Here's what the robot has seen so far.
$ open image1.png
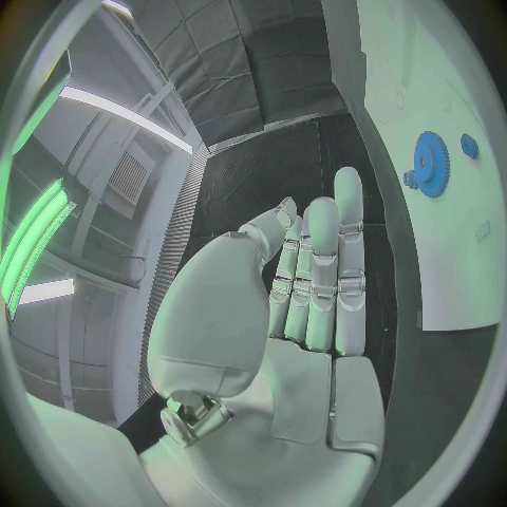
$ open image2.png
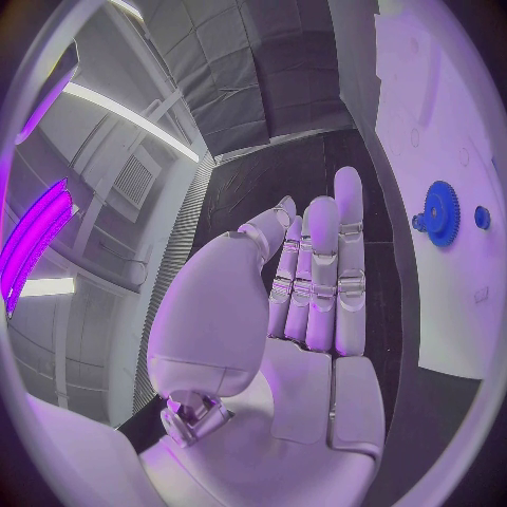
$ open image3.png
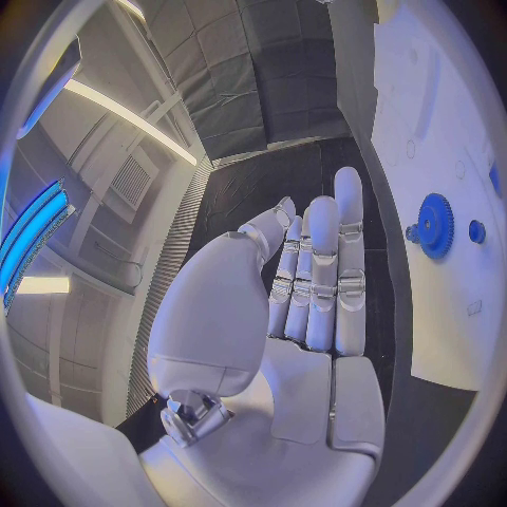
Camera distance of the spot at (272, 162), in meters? 1.12
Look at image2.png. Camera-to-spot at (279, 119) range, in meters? 0.95
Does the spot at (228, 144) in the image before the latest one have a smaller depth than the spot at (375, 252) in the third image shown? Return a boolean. False
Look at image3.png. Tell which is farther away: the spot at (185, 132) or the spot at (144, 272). spot at (185, 132)
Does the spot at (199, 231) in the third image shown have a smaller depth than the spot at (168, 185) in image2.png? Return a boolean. True
